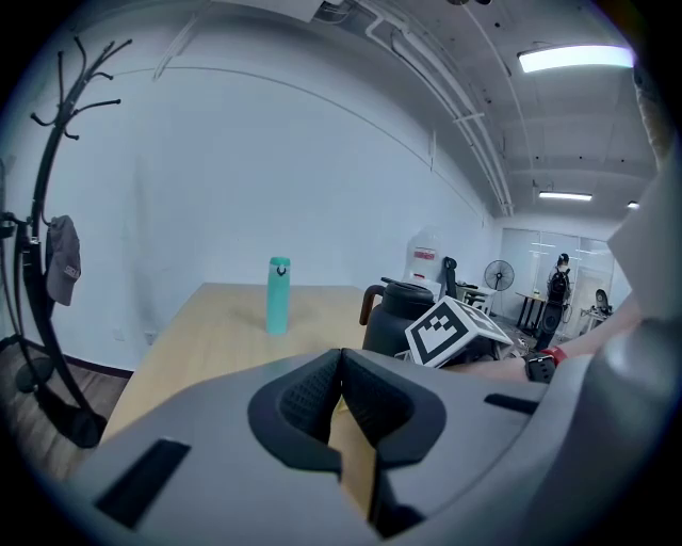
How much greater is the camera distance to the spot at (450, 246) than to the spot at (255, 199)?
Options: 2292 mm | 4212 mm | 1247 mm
1247 mm
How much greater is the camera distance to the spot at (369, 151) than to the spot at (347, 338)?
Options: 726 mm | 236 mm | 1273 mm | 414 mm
726 mm
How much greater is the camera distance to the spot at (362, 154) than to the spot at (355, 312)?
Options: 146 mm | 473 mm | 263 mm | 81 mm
473 mm
